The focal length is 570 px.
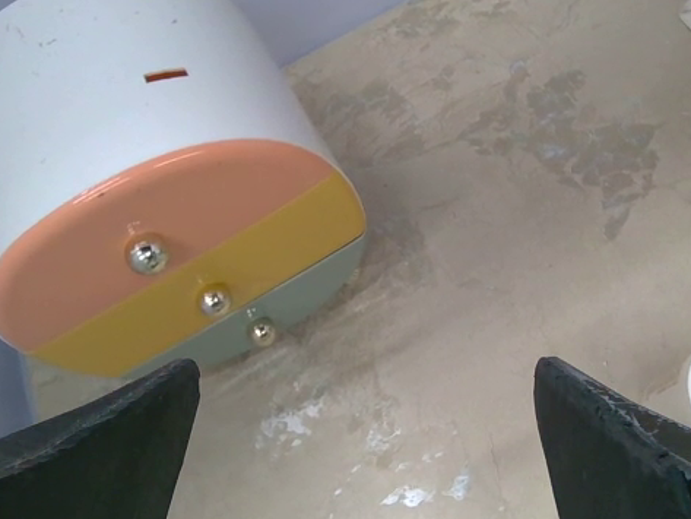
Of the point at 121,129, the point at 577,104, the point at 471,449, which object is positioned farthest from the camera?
the point at 577,104

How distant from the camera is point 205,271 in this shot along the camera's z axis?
0.36 metres

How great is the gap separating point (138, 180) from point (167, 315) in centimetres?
12.4

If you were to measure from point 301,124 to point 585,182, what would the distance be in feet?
0.87

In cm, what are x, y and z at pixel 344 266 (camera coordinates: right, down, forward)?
(0.0, 0.6, 43.9)

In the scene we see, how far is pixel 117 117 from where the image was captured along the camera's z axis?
0.30 meters

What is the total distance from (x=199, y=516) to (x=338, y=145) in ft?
1.17

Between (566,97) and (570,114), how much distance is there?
0.02 meters

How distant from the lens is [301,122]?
1.184 feet

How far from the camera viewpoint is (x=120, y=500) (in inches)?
4.26

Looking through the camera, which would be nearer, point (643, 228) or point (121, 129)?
point (121, 129)

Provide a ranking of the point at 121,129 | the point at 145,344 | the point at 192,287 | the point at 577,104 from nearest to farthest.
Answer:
the point at 121,129 → the point at 192,287 → the point at 145,344 → the point at 577,104

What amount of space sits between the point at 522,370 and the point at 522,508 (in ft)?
0.34

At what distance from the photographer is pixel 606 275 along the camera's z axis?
0.45 m

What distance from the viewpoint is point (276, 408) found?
1.592 feet

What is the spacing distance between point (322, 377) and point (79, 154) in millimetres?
267

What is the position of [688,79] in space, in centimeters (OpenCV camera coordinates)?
(30.9, -16.2, 48.8)

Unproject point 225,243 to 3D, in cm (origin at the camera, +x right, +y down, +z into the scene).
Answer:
(-7.1, -0.9, 34.9)

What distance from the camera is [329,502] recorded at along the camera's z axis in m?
0.45

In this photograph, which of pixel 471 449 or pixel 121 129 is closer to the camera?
pixel 121 129

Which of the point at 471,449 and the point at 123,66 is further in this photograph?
the point at 471,449

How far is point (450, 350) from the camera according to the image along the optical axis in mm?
462

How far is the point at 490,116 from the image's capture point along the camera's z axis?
0.53 metres
